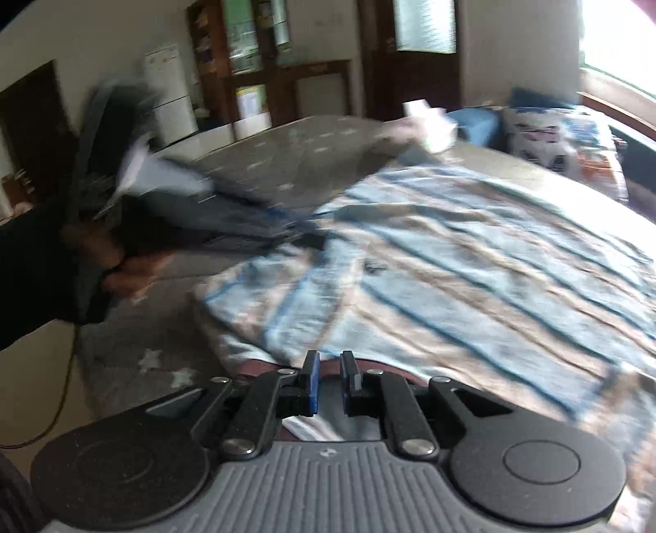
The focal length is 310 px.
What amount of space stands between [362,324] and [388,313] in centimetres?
2.2

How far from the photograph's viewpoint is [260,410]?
70mm

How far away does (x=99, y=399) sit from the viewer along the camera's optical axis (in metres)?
0.182

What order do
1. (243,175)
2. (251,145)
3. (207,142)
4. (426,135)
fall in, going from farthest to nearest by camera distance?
1. (207,142)
2. (251,145)
3. (243,175)
4. (426,135)

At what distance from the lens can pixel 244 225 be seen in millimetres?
166

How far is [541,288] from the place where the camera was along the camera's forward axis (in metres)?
0.225

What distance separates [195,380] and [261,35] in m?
3.605

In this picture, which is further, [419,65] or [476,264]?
[419,65]

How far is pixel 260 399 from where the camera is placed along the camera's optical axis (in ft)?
0.249

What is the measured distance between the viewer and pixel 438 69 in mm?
1689

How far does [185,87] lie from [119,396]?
177.55 inches

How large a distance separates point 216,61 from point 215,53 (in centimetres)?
13.6

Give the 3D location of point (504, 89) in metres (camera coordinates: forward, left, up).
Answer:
(1.350, -1.078, 1.191)

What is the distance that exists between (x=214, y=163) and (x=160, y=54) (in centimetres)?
407.7

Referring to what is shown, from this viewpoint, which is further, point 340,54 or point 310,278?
point 340,54

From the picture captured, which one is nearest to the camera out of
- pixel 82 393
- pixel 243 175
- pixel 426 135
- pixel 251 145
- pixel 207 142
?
pixel 82 393

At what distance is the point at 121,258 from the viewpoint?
0.520ft

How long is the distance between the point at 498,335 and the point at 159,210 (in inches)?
9.18

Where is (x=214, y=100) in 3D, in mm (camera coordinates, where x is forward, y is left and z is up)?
(3687, 1684, 2709)

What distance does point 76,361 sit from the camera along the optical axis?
209 mm

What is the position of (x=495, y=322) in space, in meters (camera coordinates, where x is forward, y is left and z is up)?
(0.207, -0.128, -0.030)

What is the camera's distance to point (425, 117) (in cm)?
40.7

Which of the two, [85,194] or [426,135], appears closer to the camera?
[85,194]
